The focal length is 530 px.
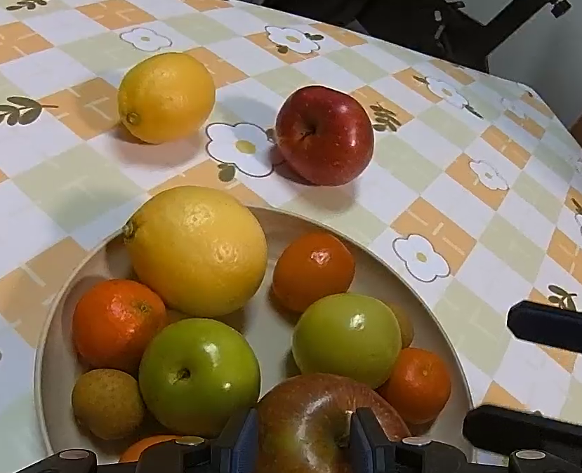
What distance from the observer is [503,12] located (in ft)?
3.74

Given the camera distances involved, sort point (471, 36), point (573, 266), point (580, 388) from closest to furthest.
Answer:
point (580, 388), point (573, 266), point (471, 36)

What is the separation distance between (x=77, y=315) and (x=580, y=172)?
57.8cm

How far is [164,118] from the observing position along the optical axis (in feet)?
0.95

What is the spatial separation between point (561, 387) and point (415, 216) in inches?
6.20

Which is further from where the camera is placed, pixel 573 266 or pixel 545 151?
pixel 545 151

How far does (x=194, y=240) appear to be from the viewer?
205mm

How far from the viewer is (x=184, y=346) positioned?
175 mm

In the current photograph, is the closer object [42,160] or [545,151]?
[42,160]

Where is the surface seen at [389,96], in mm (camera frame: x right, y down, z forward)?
(93, -135, 485)

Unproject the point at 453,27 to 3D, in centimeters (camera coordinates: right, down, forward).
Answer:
(39.7, -53.0, 119.5)

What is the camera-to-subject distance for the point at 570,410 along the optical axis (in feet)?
0.98

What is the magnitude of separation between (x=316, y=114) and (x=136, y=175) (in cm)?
11.5

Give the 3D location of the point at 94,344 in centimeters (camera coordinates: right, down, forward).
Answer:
(-7.4, 3.9, 18.4)

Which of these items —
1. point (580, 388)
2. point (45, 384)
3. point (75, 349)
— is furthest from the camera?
point (580, 388)

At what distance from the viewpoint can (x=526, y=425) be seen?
0.15 m

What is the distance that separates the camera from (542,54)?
53.95 inches

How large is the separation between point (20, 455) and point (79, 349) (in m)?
0.05

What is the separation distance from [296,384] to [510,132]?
480 millimetres

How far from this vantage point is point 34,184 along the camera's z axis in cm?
26.3

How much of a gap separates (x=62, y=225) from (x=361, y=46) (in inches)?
15.98

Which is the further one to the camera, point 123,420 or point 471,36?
point 471,36

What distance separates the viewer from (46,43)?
0.36m
